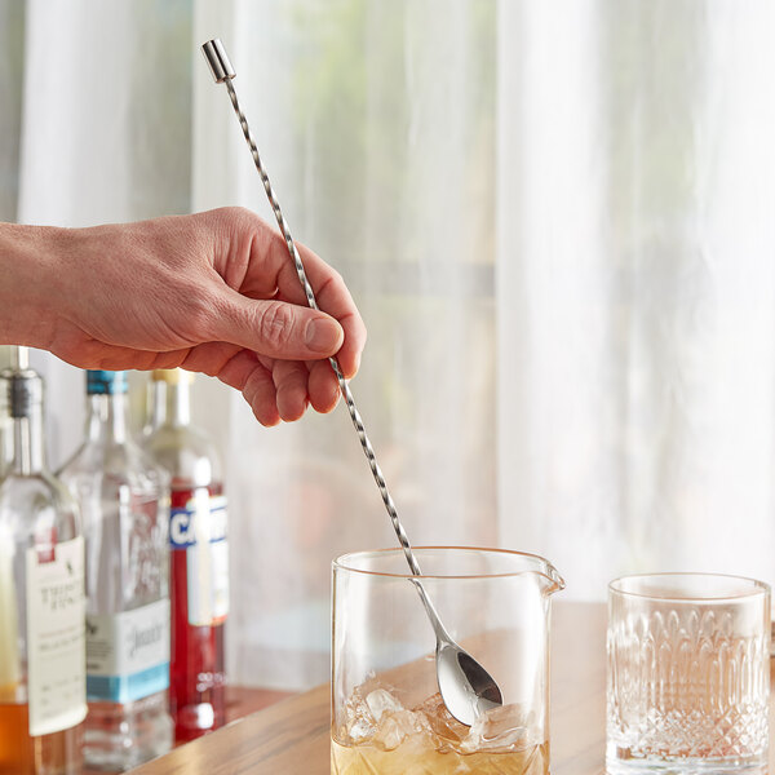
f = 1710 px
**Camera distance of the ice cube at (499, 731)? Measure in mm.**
695mm

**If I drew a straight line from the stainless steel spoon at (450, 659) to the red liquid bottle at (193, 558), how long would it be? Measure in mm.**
715mm

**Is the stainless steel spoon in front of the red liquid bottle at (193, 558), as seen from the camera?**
yes

